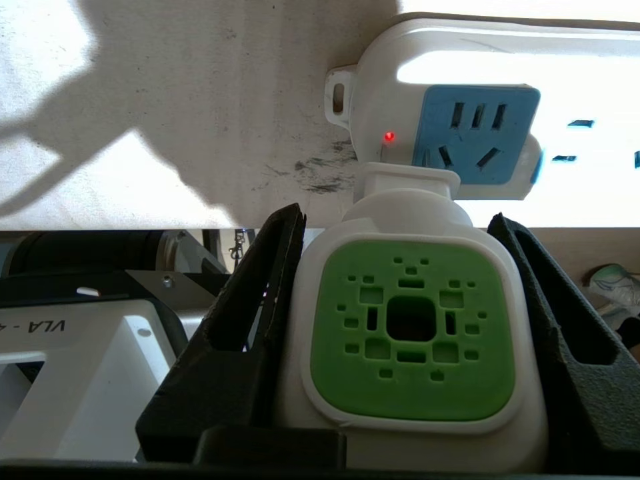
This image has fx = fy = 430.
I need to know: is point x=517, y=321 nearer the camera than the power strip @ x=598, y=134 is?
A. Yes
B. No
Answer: A. Yes
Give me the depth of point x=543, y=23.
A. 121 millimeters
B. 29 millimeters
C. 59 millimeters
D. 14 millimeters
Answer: A. 121 millimeters
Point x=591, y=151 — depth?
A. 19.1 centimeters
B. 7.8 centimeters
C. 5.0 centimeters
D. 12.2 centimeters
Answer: D. 12.2 centimeters
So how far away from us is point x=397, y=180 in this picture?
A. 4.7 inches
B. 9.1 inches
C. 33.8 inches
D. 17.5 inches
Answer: A. 4.7 inches
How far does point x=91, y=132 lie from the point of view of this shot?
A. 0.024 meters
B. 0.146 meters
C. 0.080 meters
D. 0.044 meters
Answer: B. 0.146 meters
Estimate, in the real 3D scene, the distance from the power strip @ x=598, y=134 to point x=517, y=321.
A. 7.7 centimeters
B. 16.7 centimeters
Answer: A. 7.7 centimeters
